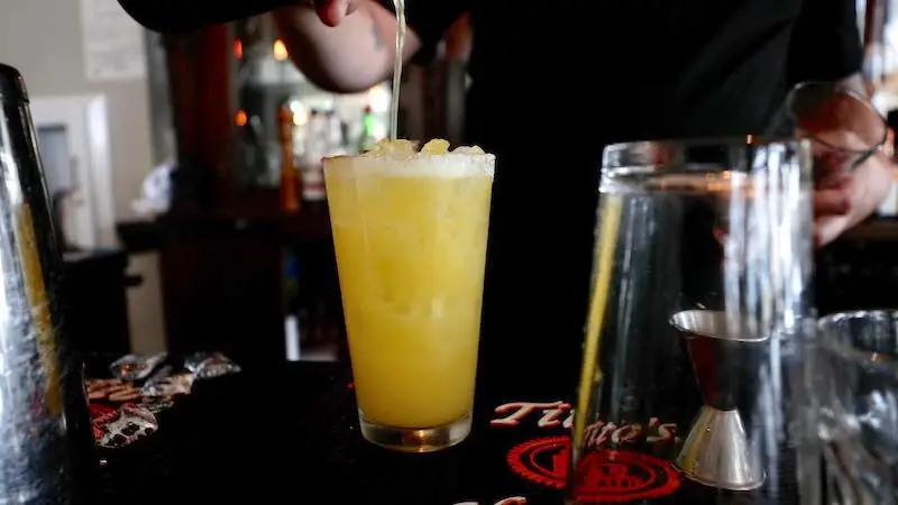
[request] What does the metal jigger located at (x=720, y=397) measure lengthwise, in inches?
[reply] About 3.1 inches, I think.
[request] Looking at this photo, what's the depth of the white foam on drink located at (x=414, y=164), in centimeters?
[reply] It's about 56.6 centimeters away.
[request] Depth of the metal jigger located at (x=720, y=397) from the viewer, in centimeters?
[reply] Around 46.0 centimeters.
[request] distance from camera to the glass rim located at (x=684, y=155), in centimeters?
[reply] About 42.2 centimeters.
